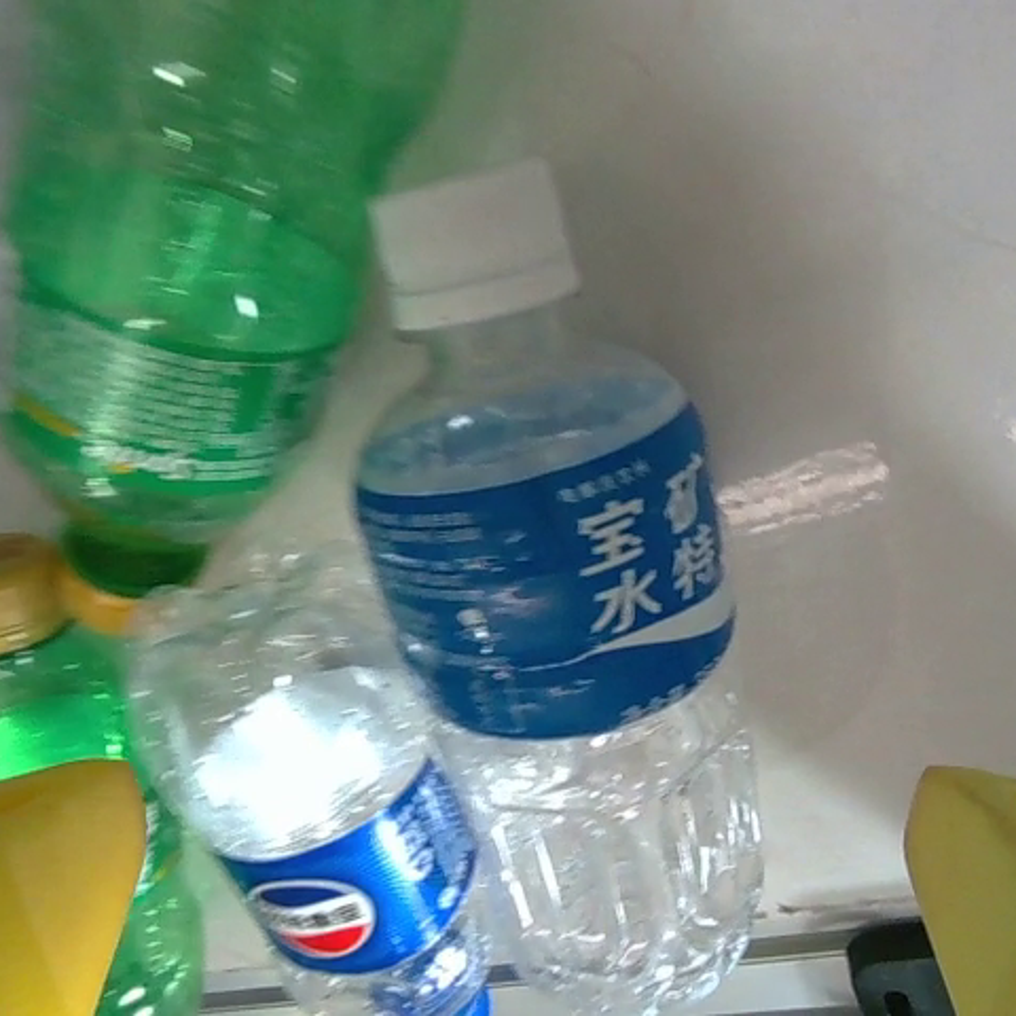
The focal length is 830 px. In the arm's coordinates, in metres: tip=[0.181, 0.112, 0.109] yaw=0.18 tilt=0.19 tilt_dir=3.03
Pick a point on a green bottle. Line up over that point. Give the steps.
Green bottle: pixel (178, 276)
Where the gripper would land: (568, 638)
Offset right in the image: about -0.060 m
Offset up in the image: about 0.052 m
Image right, in the arm's axes = (cos(yaw), sin(yaw)) = (cos(0.18), sin(0.18)) = (0.984, 0.179)
Image up, in the arm's axes = (-sin(yaw), cos(yaw)) = (-0.179, 0.984)
Move = offset right * image right + offset up * image up = -0.060 * (0.984, 0.179) + 0.052 * (-0.179, 0.984) = (-0.068, 0.040) m
Goal = tip + move = (0.181, 0.112) + (-0.068, 0.040) = (0.113, 0.152) m
Distance to move = sqrt((-0.068)^2 + 0.040^2) = 0.079 m
Lined up before the move (within 0.02 m)? 0.079 >= 0.02, so no
